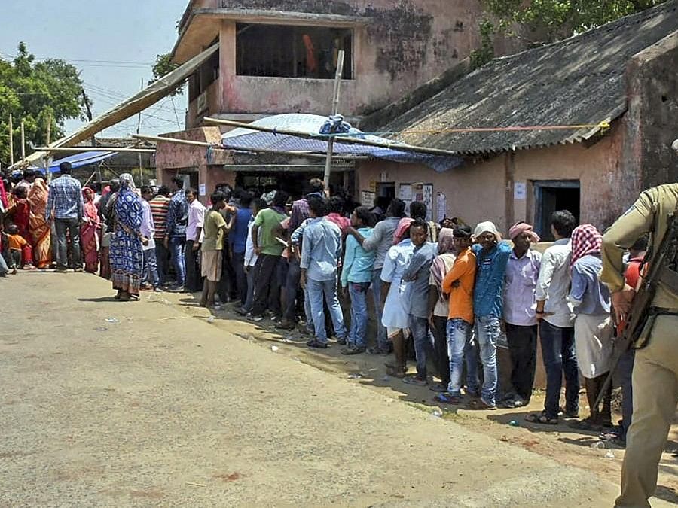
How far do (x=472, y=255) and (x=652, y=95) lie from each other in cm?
273

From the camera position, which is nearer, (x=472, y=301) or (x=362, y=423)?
(x=362, y=423)

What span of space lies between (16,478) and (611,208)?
21.9 ft

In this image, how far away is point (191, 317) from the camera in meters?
9.61

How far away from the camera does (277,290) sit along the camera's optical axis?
11151 millimetres

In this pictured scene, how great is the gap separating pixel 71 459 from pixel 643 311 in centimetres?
323

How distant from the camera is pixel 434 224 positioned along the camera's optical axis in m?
8.81

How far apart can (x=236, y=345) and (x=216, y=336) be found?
54 cm

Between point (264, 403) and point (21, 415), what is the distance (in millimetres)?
1638

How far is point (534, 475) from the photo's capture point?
15.1ft

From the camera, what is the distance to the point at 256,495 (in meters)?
4.31

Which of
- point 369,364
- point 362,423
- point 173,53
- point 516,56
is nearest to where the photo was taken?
point 362,423

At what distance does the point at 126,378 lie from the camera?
6691 millimetres

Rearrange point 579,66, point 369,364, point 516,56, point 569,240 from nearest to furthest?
point 569,240 → point 369,364 → point 579,66 → point 516,56

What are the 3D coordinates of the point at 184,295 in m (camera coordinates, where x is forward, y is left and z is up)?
(13.01, 2.39, -0.64)

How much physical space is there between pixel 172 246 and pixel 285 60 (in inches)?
227

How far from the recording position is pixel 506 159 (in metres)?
11.2

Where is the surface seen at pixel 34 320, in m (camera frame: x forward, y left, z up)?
(9.14, 3.31, -0.73)

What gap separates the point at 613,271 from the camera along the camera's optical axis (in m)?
4.09

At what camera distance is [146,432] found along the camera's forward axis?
531cm

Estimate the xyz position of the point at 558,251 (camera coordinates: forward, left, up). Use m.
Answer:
(6.93, -1.83, 0.02)

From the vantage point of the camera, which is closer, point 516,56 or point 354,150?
point 354,150

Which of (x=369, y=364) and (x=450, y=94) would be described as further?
(x=450, y=94)
